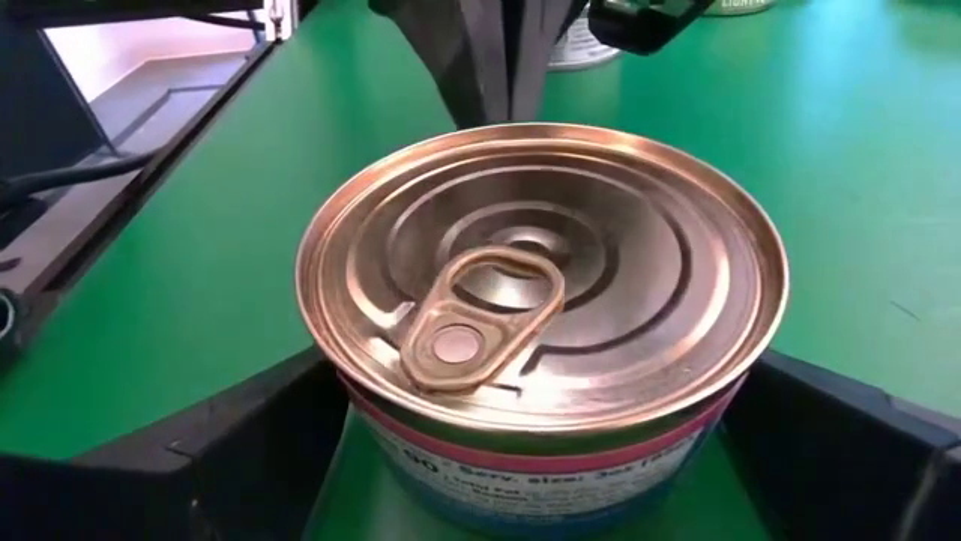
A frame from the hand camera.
Tell me how far into the scene the tin near (541,302) sits, measured from the camera. 0.080 meters
What's the vertical misalignment between the gripper heading and the tin near (541,302), seen in the wrist cam? up: 0.023 meters
